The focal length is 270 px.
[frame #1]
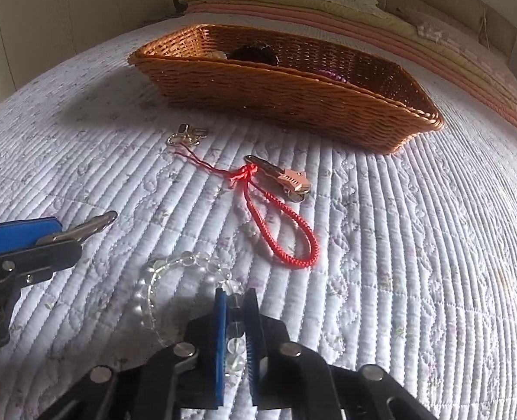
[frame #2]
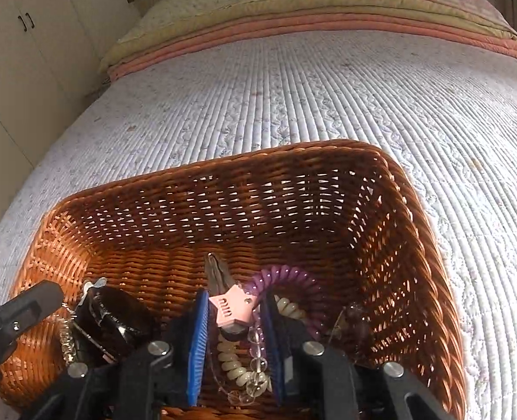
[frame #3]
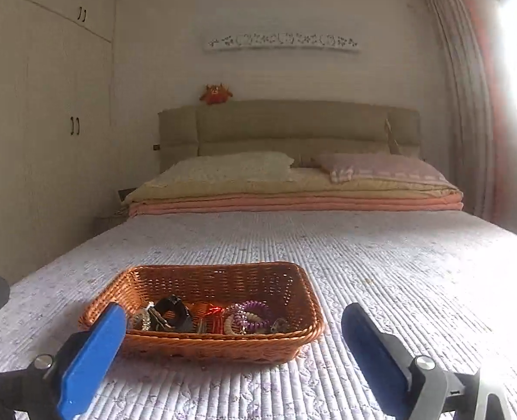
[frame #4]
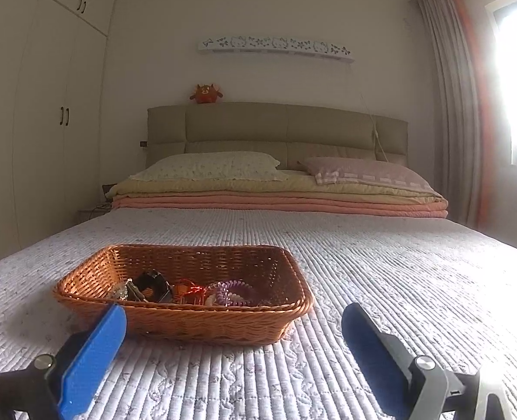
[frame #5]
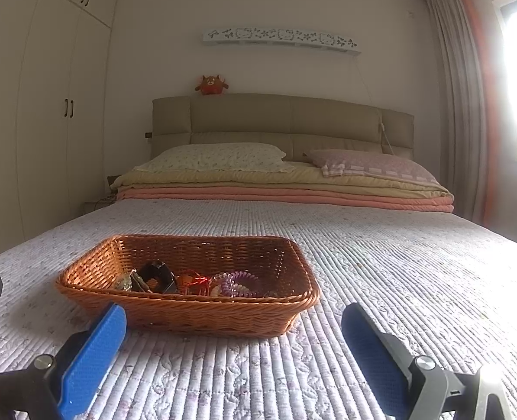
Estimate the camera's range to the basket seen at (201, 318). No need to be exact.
~242 millimetres
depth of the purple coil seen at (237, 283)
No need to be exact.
~331 millimetres
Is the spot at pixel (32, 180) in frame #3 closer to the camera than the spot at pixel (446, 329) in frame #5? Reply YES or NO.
NO
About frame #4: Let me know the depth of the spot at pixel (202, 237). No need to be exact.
~703 millimetres
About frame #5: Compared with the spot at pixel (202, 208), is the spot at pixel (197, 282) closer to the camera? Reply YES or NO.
YES
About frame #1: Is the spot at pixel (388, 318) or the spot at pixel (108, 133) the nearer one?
the spot at pixel (388, 318)
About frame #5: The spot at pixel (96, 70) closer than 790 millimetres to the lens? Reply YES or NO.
NO
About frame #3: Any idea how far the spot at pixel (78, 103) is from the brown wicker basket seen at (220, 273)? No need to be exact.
~1808 millimetres
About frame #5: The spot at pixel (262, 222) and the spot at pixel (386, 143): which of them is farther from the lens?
the spot at pixel (386, 143)
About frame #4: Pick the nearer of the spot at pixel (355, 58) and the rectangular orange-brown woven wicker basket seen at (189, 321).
the rectangular orange-brown woven wicker basket seen at (189, 321)
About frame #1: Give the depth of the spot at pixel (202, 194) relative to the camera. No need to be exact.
~172 millimetres
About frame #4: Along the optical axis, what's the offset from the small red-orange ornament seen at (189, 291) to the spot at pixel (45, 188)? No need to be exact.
~928 millimetres
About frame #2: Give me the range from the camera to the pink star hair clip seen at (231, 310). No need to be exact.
~124 millimetres
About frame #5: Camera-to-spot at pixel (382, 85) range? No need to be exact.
~1786 millimetres
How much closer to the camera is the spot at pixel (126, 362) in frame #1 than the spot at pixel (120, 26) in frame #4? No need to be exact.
1584 millimetres
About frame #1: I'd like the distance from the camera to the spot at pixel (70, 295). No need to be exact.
~115 millimetres
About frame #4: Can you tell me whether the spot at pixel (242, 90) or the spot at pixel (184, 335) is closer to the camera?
the spot at pixel (184, 335)
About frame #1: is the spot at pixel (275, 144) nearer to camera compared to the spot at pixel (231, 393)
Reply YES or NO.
NO
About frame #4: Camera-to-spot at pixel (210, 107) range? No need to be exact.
~1718 millimetres
